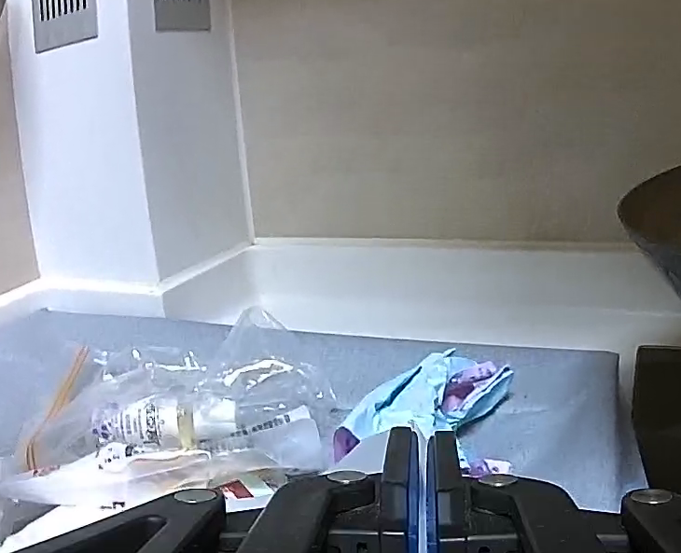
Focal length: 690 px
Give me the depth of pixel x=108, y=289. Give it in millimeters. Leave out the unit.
584
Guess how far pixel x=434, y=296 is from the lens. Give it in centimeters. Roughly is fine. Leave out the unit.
62
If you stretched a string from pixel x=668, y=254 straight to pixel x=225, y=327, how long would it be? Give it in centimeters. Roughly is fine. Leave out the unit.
39
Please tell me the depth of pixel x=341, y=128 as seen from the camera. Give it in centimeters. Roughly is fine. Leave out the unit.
62
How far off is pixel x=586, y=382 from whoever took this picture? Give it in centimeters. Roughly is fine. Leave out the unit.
40
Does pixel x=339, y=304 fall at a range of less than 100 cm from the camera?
yes
